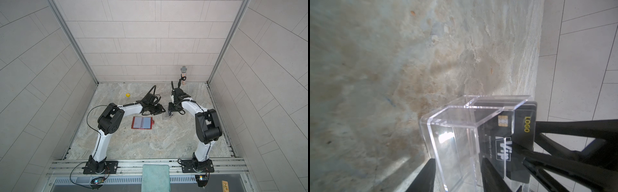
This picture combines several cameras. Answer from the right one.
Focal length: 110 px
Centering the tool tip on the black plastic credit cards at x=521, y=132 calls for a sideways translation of 6 centimeters right.
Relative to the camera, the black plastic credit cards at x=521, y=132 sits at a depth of 10 centimeters.
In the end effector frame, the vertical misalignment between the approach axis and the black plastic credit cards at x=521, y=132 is 2 centimeters up.
